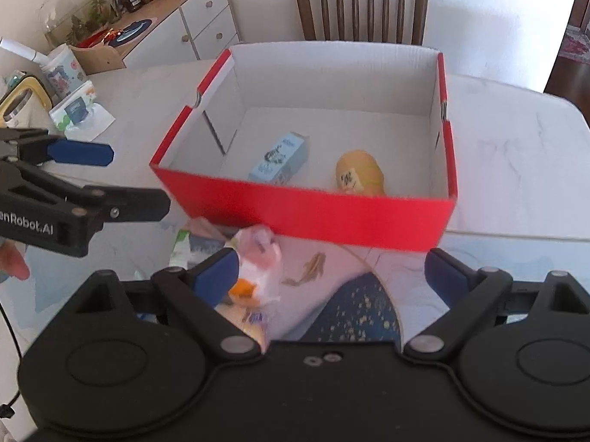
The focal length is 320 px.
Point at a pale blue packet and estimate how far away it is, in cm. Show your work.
Pixel: (284, 160)
Opposite edges: (269, 151), (293, 174)
Size in pixels = sqrt((293 - 269)^2 + (174 - 151)^2) = 33 px
Physical size ≈ 4.0 cm
Depth = focal length * physical size / size in pixels = 320 * 4.0 / 33 = 38.8 cm
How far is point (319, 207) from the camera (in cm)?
27.2
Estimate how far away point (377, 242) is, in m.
0.318
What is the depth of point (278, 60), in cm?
40.5
